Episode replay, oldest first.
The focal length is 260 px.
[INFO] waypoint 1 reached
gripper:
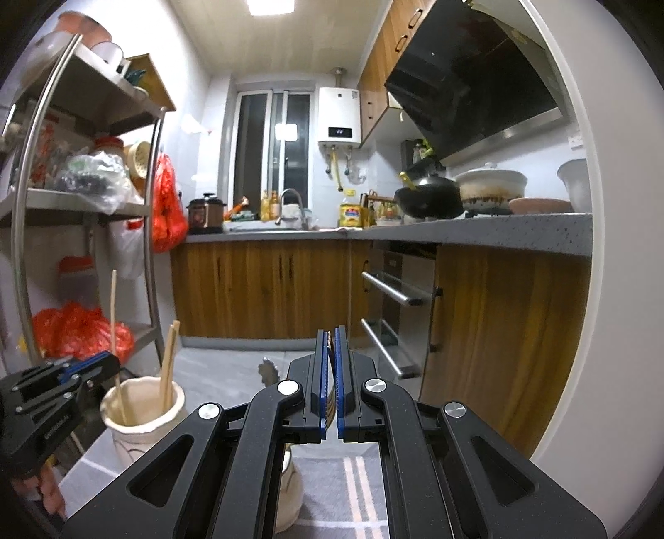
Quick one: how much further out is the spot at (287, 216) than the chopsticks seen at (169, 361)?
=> 176.2 cm
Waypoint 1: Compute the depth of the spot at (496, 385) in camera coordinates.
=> 30.8 cm
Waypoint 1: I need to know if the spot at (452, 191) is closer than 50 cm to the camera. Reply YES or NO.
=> NO
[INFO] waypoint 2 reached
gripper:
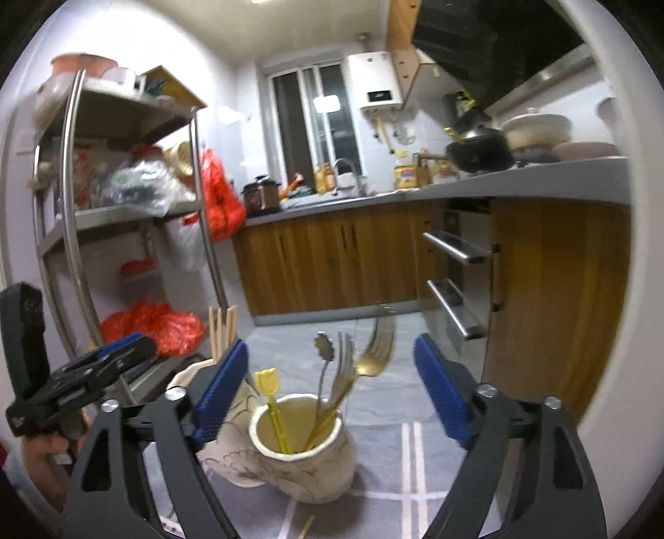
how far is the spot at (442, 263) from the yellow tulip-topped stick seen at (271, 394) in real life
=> 87.5 cm
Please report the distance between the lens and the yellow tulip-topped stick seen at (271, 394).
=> 20.8 cm
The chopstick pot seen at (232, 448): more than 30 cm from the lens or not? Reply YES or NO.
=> NO
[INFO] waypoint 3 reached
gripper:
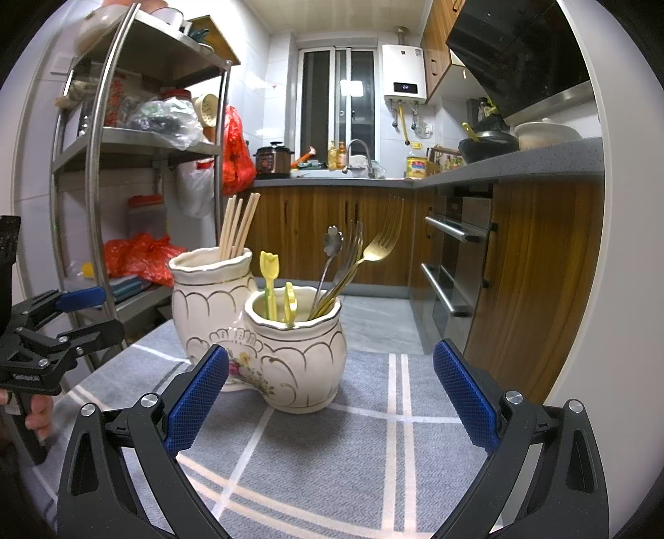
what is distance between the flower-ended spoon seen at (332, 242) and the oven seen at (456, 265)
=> 61.5 cm
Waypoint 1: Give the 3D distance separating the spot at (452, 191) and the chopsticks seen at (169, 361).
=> 103.1 cm
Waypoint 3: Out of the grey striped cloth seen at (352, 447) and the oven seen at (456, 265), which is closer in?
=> the grey striped cloth
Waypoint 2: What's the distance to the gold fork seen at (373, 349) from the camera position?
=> 19.3 cm
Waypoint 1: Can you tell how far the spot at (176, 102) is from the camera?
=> 121.6 cm
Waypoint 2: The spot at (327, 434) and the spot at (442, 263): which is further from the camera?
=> the spot at (442, 263)
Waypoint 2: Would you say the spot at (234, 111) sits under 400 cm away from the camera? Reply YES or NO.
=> YES
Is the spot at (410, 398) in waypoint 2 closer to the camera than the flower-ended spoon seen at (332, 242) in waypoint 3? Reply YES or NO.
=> NO
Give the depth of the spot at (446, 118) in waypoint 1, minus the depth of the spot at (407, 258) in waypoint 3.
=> -60.8 cm
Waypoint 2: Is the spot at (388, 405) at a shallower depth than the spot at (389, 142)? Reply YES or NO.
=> YES
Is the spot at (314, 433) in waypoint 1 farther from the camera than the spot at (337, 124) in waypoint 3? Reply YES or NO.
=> NO
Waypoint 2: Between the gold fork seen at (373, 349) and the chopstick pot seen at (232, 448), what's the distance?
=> 15.2 cm
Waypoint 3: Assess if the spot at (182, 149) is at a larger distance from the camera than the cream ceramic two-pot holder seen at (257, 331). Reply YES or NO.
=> YES
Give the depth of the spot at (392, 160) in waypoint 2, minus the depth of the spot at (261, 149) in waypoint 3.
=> 25.5 cm
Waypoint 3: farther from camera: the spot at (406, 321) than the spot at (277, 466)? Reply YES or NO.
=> YES
